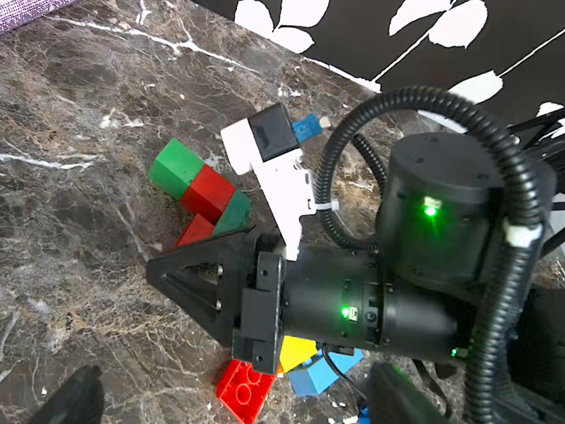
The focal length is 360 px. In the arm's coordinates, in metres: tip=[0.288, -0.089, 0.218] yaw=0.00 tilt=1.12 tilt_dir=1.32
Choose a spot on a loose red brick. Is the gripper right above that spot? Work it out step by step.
Loose red brick: at (245, 392)
Where the gripper would land: (94, 415)
Gap right in the picture ≈ 0.106 m
Gap up in the picture ≈ 0.015 m
Picture right, in the arm's axes = (cos(yaw), sin(yaw)) = (cos(0.00), sin(0.00)) = (1.000, 0.000)
Picture up, in the arm's axes = (-sin(yaw), cos(yaw)) = (0.000, 1.000)
Move = gap right * picture right + gap up * picture up = 0.106 * (1.000, 0.000) + 0.015 * (0.000, 1.000) = (0.106, 0.015) m
Target = tip + move = (0.288, -0.089) + (0.106, 0.015) = (0.394, -0.074) m
Distance to move = sqrt(0.106^2 + 0.015^2) = 0.107 m
Lined up (within 0.02 m)? 0.107 >= 0.02, so no
